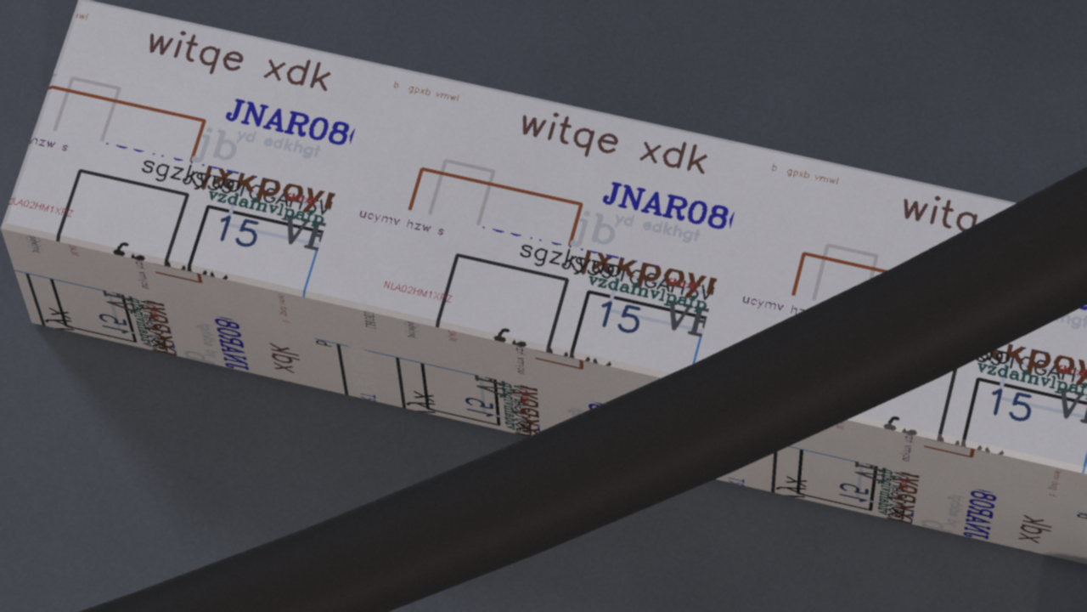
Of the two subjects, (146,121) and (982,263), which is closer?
(982,263)

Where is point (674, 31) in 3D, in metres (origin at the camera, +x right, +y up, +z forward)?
(0.023, 0.047, 0.725)

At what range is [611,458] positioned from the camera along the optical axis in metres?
0.408

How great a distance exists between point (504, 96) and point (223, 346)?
0.207ft

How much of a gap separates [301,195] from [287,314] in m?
0.019

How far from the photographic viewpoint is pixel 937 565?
0.684 m

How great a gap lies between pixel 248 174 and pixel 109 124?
0.024m

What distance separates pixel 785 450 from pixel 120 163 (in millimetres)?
116

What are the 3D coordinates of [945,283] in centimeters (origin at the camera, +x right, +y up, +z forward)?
(3.7, 0.2, 38.3)

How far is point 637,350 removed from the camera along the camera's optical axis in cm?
65.9

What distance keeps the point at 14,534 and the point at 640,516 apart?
0.337 feet

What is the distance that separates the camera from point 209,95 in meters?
0.679

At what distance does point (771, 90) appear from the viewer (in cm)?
72.0

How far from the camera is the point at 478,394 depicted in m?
0.683

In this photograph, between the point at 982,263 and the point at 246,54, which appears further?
the point at 246,54

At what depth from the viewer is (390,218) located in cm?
66.9

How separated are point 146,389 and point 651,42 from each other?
106 millimetres

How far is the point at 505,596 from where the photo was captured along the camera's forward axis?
0.684 metres

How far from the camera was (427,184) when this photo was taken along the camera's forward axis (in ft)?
2.203

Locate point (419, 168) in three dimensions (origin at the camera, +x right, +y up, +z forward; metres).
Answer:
(-0.020, 0.022, 0.673)
